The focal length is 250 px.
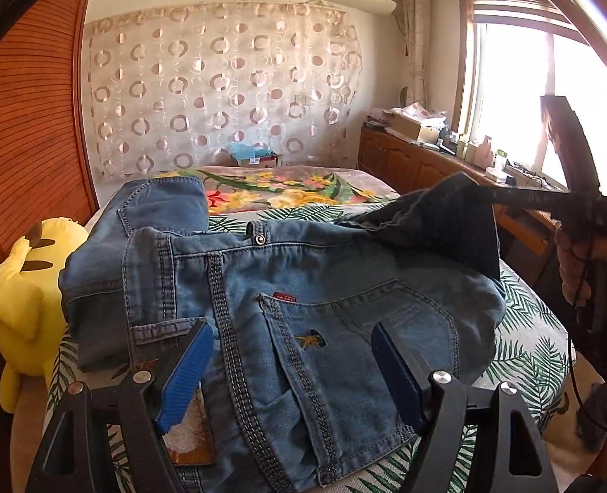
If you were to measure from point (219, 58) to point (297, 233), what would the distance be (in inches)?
75.72

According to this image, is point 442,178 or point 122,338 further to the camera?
point 442,178

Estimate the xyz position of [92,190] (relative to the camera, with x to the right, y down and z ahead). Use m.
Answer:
(-0.973, -0.280, 0.873)

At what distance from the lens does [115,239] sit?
8.76 inches

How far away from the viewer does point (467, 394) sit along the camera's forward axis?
0.200 ft

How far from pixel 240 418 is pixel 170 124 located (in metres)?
2.009

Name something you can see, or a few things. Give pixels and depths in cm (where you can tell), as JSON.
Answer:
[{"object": "yellow plush toy", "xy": [26, 306]}, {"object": "leaf-print sheet", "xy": [525, 356]}, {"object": "wooden cabinet", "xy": [414, 162], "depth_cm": 161.1}, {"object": "wooden sliding door", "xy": [22, 129]}]

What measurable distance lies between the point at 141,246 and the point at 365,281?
7.14 inches

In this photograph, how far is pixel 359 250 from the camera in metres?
0.246

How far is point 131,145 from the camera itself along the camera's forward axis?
152.6 centimetres

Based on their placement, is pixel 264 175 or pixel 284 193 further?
pixel 264 175

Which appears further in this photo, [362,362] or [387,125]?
[387,125]

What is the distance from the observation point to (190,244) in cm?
16.3

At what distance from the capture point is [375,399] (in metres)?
0.142

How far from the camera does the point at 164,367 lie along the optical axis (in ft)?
0.234

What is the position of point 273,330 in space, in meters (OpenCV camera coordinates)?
(-0.019, 0.054, 0.158)

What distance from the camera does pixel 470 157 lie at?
1.402m

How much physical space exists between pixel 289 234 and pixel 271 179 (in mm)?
1110
